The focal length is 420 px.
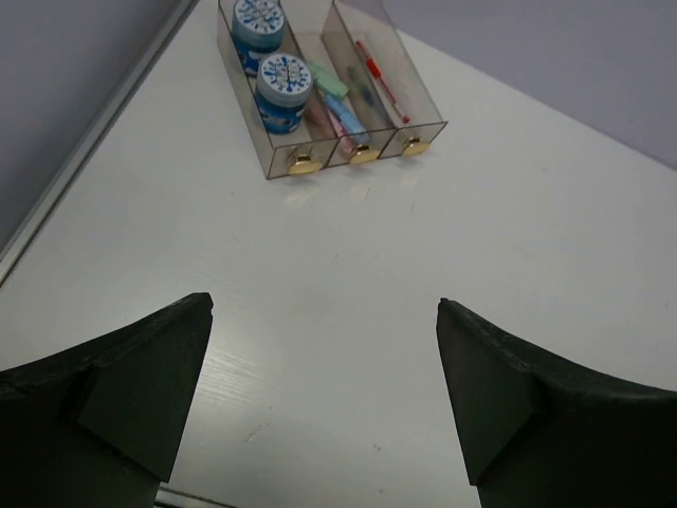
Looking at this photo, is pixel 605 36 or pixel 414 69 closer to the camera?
pixel 414 69

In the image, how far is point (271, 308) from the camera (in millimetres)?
446

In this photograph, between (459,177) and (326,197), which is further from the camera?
(459,177)

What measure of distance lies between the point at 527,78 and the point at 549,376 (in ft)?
2.464

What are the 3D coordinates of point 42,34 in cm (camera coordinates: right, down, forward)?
(-26.9, -20.3, 37.4)

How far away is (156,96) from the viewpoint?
1.624ft

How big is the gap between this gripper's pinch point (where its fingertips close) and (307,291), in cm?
31.7

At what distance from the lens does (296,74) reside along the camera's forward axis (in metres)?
0.477

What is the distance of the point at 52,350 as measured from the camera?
1.219 ft

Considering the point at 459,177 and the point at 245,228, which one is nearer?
the point at 245,228

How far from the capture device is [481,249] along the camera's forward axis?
561mm

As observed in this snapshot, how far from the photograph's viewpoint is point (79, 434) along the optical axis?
0.248 feet

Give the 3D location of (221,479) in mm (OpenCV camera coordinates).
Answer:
(-107, 202, 376)

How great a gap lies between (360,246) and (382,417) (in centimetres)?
19.6

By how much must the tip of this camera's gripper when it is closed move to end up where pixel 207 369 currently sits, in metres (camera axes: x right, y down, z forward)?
(-0.122, 0.093, 0.255)

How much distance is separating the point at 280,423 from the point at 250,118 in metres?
0.345

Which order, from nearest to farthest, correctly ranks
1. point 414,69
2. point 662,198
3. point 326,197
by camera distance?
1. point 326,197
2. point 414,69
3. point 662,198

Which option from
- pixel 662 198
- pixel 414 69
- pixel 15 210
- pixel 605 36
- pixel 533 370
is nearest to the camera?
pixel 533 370

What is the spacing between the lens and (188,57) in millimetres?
530

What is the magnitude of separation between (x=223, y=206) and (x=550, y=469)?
444 mm

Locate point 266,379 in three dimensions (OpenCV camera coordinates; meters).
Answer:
(-0.073, 0.122, 0.418)

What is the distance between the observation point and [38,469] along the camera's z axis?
67 mm

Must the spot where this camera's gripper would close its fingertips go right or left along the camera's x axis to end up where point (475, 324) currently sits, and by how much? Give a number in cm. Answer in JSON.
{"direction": "right", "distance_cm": 4.3}

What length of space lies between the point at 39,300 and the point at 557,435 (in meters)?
0.446

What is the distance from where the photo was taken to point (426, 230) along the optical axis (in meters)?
0.544

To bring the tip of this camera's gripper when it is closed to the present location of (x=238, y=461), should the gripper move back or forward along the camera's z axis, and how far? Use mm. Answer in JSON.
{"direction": "forward", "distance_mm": 235}

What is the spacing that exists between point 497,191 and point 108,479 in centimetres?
61.1
